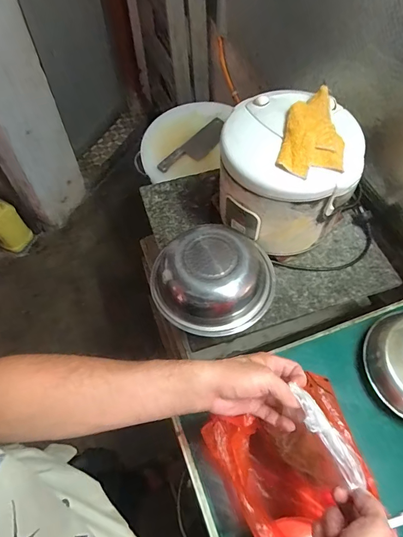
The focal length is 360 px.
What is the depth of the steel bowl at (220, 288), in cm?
65.1
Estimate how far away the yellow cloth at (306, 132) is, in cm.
61.0
